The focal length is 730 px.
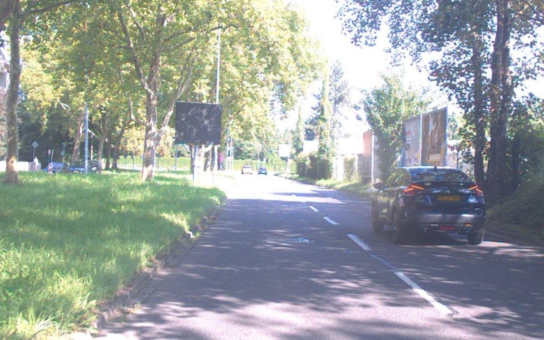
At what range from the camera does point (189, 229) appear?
15.6 m

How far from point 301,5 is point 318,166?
33868 mm

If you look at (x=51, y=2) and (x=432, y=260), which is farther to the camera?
(x=51, y=2)

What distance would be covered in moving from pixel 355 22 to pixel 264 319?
17277 mm

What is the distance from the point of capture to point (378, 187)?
1547 inches

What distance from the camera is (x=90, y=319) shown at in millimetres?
6505

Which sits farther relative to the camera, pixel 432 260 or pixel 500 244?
pixel 500 244

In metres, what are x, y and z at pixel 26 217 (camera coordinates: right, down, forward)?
(-4.04, 0.75, 12.18)

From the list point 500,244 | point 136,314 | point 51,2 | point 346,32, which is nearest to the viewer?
point 136,314

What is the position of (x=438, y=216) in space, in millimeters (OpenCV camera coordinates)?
(3094, 815, 13550)

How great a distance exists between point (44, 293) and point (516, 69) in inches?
609

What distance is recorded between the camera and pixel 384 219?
16707mm

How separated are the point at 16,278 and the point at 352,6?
17.2m

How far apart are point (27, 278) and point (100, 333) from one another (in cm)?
106

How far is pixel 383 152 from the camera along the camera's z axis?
36428 mm

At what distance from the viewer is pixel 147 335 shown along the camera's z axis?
6512 millimetres

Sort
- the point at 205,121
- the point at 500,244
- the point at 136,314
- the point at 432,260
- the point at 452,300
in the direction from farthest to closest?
1. the point at 205,121
2. the point at 500,244
3. the point at 432,260
4. the point at 452,300
5. the point at 136,314

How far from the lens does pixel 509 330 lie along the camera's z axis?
263 inches

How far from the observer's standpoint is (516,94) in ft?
62.8

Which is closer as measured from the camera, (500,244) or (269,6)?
(500,244)

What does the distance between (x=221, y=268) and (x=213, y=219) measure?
9341 millimetres

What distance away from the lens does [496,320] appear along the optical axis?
7.14 metres

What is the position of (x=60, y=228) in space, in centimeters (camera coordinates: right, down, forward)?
(-333, 87, 1165)
